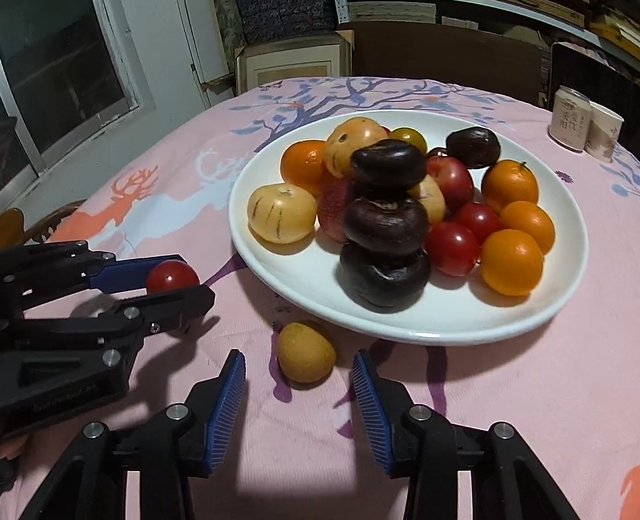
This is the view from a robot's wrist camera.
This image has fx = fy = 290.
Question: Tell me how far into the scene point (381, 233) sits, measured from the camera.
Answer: I'd estimate 13 centimetres.

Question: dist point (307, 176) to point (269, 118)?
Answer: Straight line: 27 centimetres.

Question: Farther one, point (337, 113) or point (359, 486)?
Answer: Point (337, 113).

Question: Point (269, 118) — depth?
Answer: Roughly 40 centimetres from the viewpoint.

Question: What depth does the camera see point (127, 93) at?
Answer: The depth is 98 centimetres.

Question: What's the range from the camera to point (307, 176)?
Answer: Its depth is about 20 centimetres.

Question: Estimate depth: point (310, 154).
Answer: It's roughly 20 centimetres from the lens.

